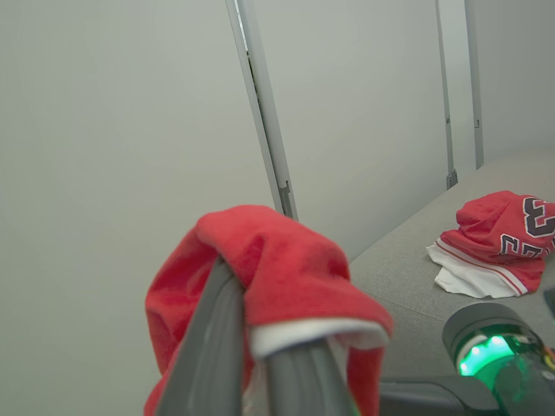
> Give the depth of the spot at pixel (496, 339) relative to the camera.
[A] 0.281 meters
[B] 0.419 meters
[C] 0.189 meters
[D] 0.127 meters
[D] 0.127 meters
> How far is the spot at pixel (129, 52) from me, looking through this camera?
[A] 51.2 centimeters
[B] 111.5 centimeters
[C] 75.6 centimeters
[A] 51.2 centimeters
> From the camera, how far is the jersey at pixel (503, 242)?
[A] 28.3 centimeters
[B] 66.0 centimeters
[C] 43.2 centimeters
[C] 43.2 centimeters
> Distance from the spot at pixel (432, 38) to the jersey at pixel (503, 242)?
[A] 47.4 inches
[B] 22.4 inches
[A] 47.4 inches
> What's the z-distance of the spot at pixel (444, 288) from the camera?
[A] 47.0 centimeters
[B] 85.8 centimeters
[A] 47.0 centimeters
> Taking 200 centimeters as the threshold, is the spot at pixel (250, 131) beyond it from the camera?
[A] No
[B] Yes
[A] No
